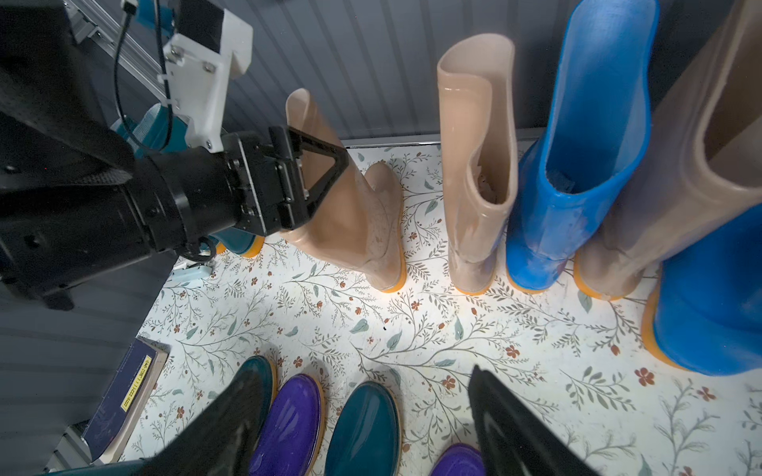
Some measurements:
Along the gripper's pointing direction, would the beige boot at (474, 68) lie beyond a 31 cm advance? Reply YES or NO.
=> NO
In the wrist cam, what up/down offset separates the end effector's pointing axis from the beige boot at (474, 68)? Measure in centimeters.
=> Around 10.3 cm up, I think.
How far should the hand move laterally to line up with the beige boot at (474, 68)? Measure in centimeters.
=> My estimate is 8.4 cm to the right.
